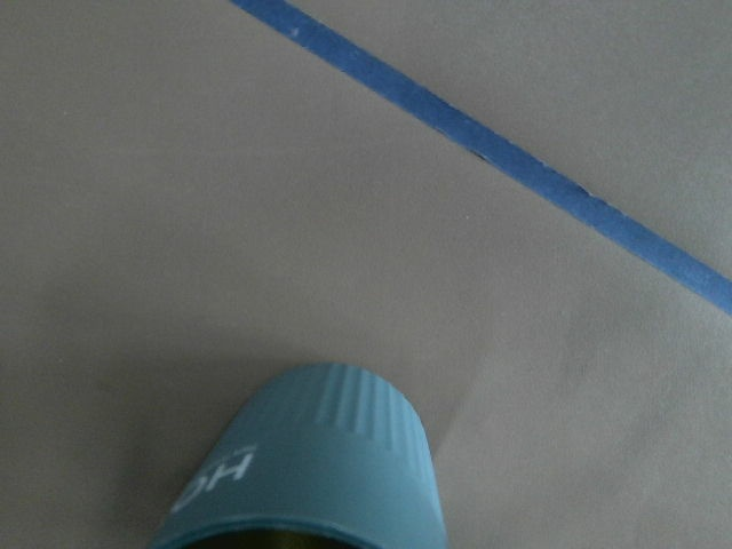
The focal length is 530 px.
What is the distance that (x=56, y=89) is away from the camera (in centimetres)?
18.8

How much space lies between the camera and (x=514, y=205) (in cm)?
18.9

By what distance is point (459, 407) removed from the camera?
0.203 meters

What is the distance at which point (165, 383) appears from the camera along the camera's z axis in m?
0.205

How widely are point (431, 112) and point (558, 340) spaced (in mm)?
95

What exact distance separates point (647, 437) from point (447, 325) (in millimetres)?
89

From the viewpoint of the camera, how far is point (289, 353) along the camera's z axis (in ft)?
0.661

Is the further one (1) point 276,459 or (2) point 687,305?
(2) point 687,305

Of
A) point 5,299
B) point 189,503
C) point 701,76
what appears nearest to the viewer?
point 189,503

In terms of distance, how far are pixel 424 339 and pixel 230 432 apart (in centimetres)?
7.7

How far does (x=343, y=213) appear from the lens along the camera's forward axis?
192 mm

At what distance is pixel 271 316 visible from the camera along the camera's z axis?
0.199m

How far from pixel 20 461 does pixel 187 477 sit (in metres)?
0.069

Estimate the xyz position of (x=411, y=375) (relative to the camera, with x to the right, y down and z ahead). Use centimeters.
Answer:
(1.7, 3.9, 20.2)

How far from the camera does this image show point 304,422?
5.75 inches

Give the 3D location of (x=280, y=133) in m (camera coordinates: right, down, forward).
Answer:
(-0.031, -0.049, 0.188)

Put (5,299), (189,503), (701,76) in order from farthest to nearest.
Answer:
1. (5,299)
2. (701,76)
3. (189,503)

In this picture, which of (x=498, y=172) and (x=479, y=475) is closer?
(x=498, y=172)

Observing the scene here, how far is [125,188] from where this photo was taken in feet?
0.633

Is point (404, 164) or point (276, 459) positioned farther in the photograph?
point (404, 164)

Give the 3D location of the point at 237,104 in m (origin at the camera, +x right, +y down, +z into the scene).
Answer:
(-0.046, -0.059, 0.186)

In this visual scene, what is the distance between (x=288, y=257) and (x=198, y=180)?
0.043m
